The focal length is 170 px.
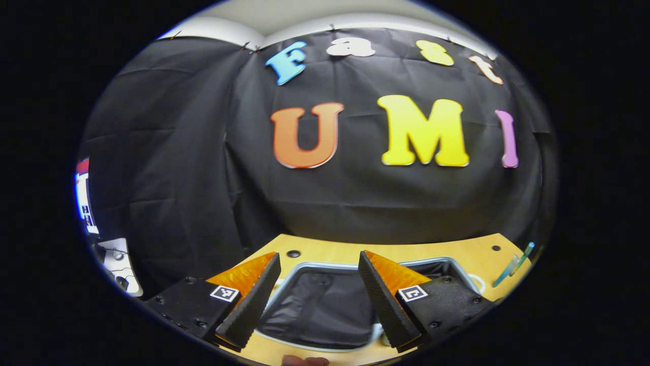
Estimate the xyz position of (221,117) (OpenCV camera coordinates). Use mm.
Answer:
(-478, -355, 571)

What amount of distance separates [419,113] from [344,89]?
311 mm

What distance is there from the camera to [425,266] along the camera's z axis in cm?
31.0

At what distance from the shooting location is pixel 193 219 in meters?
0.498

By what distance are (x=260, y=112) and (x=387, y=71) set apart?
0.596m

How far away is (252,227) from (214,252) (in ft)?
0.819

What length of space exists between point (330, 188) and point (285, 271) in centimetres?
36.2

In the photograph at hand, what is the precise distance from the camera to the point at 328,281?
30.6cm

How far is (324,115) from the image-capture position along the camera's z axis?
0.575 m

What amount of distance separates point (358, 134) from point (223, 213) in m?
0.686

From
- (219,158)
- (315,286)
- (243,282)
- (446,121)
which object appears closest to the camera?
(243,282)

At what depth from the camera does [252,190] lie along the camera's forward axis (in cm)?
67.4

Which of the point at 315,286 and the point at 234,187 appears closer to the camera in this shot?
the point at 315,286

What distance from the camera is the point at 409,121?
47.4 centimetres

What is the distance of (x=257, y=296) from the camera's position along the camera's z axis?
0.072 metres

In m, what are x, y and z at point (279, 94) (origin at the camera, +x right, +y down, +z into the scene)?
(-0.209, -0.475, 0.621)

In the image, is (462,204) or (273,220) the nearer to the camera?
(462,204)

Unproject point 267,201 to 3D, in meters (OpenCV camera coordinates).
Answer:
(-0.250, 0.082, 0.672)

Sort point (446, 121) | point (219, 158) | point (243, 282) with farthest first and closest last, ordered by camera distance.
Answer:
point (219, 158), point (446, 121), point (243, 282)

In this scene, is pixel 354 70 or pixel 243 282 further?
pixel 354 70

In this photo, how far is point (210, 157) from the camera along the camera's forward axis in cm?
57.1

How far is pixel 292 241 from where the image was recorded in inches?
23.05

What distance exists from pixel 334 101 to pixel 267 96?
33.8cm
